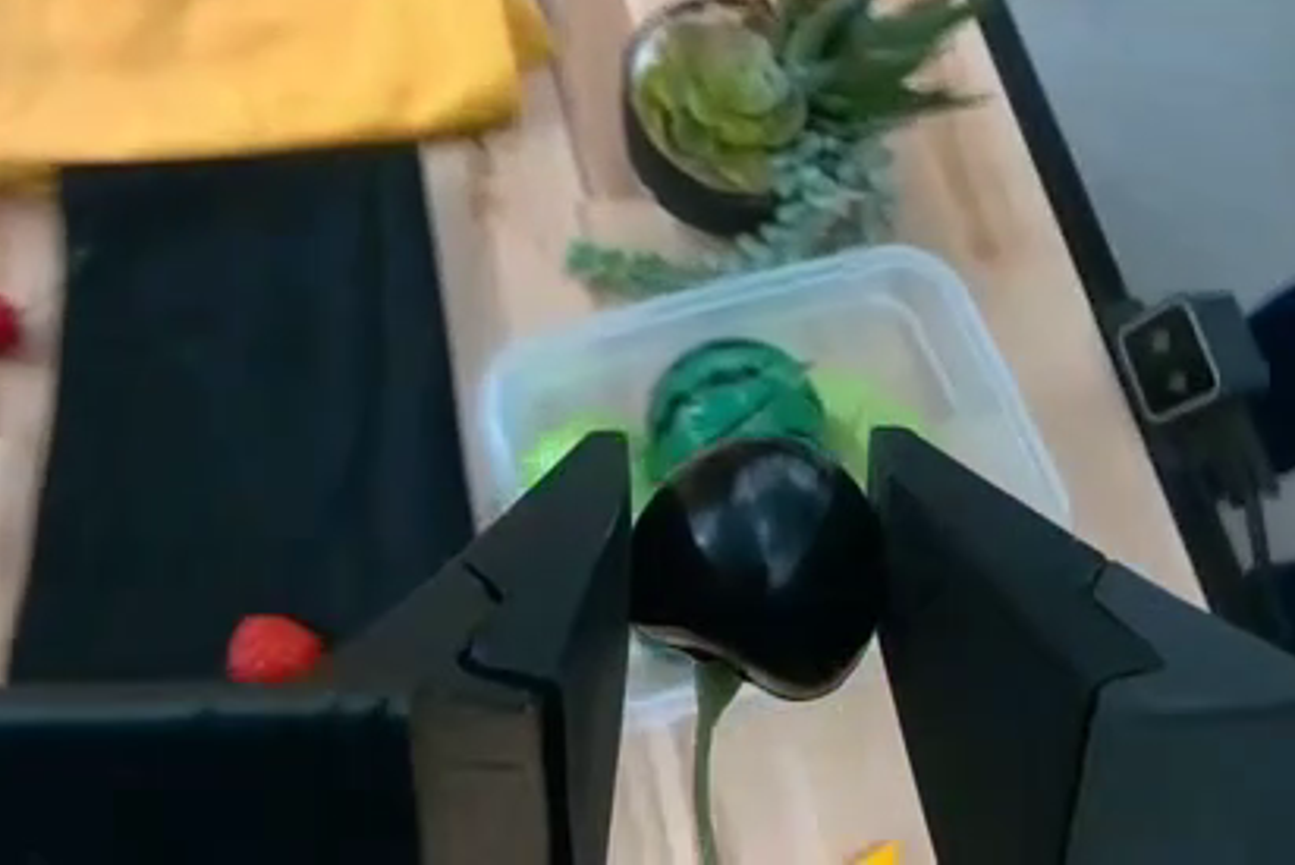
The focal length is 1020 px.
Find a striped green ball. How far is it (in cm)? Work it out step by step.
Pixel: (730, 401)
Edge pixels: (645, 419), (815, 387)
Apparent span = sqrt((815 - 645)**2 + (419 - 387)**2) = 173 px
Real span ~ 5.7 cm
Distance = focal length * real span / apparent span = 1020 * 5.7 / 173 = 33.6 cm
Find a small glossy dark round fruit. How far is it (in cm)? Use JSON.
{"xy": [755, 564], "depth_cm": 9.1}
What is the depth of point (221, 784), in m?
0.035
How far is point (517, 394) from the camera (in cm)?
31.7
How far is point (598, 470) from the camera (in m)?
0.094
